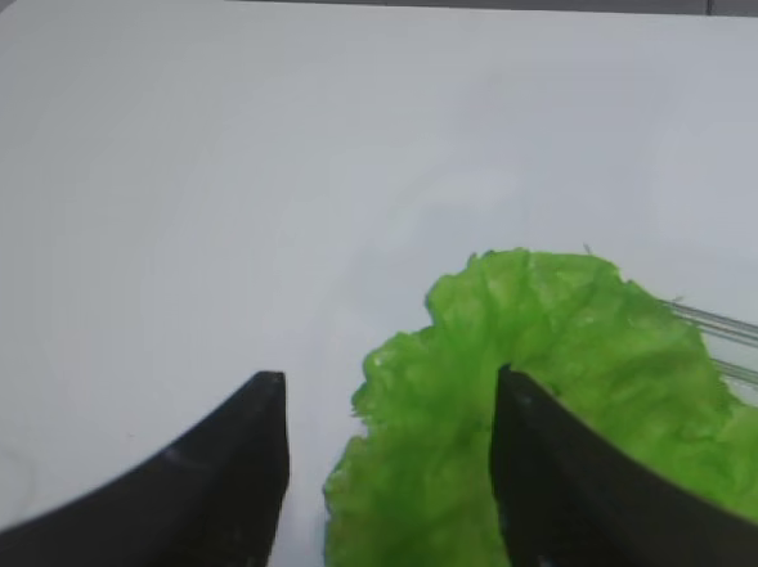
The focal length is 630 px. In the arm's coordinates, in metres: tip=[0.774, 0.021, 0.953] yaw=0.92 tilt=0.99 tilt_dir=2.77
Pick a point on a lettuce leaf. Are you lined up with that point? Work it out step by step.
Lettuce leaf: pixel (415, 549)
Where the gripper would land if lowered straight down: (402, 429)
Offset right in the picture: about -0.004 m
Offset up in the picture: about -0.019 m
Picture right, in the arm's axes = (cos(yaw), sin(yaw)) = (cos(0.92), sin(0.92)) = (0.606, 0.796)
Picture up, in the arm's axes = (-sin(yaw), cos(yaw)) = (-0.796, 0.606)
Move = offset right * picture right + offset up * picture up = -0.004 * (0.606, 0.796) + (-0.019) * (-0.796, 0.606) = (0.013, -0.015) m
Goal = tip + move = (0.774, 0.021) + (0.013, -0.015) = (0.787, 0.006) m
Distance to move = sqrt(0.013^2 + (-0.015)^2) = 0.01985 m
Lined up (within 0.02 m)? 0.01985 < 0.02, so yes
